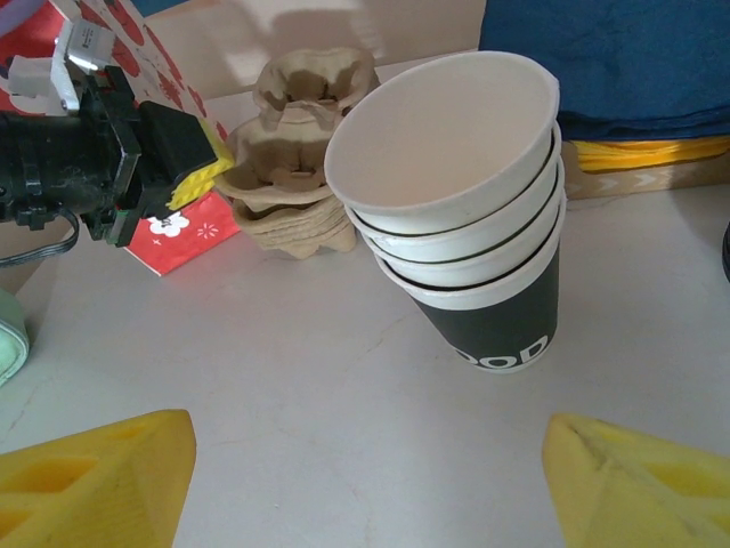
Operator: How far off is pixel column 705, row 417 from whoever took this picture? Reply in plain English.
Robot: About 21.2 centimeters.
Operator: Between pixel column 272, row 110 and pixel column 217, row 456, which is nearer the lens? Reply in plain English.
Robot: pixel column 217, row 456
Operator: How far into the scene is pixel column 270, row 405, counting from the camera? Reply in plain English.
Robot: Estimated at 32.0 centimeters.
